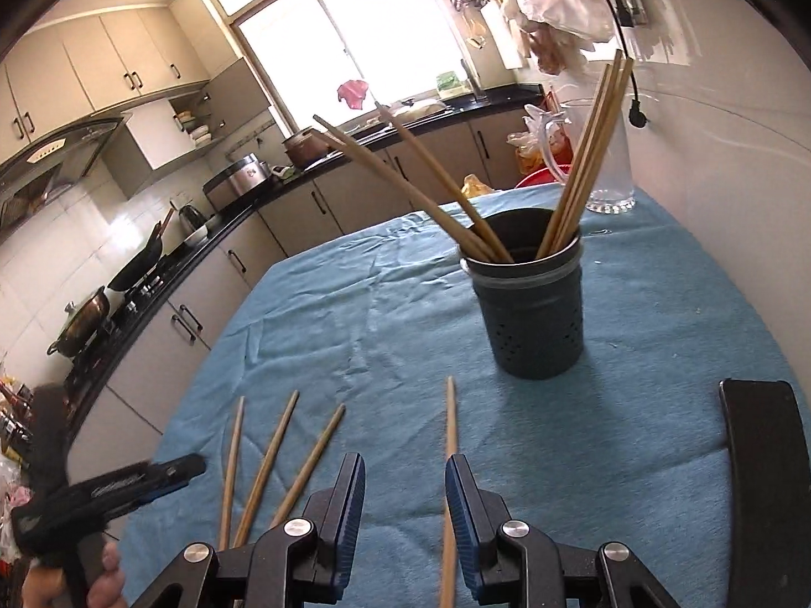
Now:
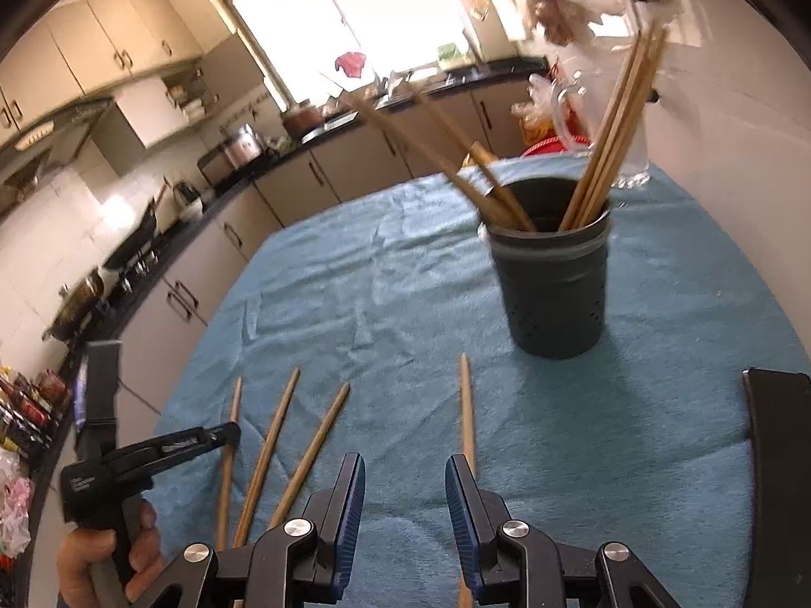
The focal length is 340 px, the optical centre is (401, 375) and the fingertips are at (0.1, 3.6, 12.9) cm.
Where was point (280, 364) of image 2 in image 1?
[280, 387]
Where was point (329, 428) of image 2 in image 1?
[324, 446]
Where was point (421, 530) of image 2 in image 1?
[407, 538]
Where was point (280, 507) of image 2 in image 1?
[278, 517]
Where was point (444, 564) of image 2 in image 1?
[428, 568]
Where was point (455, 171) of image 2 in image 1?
[436, 207]
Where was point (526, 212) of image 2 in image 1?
[503, 243]
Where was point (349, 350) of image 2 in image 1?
[345, 374]
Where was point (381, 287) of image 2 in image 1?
[376, 316]
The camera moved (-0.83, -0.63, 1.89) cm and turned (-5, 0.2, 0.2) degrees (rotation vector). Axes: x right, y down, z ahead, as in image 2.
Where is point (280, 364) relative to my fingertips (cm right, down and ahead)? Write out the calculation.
In image 1: (280, 387)
Lens distortion: small
Without the rotation = (280, 387) rotated by (5, -0.2, -0.2) degrees = (279, 358)
Shift in y = 358 - 364 = -6 px, too small to triangulate
Depth: about 33.2 cm
Right of the camera: about -12.4 cm
Down from the camera: about -1.1 cm
Offset = (right, down, depth) - fingertips = (-12.4, -1.1, 33.2) - (0.1, 3.6, 12.9) = (-12.5, -4.7, 20.3) cm
Between the fingers? no
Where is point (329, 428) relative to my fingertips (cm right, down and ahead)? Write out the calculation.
In image 1: (324, 446)
Lens distortion: too large to triangulate
Depth: about 25.6 cm
Right of the camera: about -5.6 cm
Down from the camera: about 4.1 cm
Offset = (right, down, depth) - fingertips = (-5.6, 4.1, 25.6) - (0.1, 3.6, 12.9) = (-5.7, 0.5, 12.7) cm
Between the fingers? no
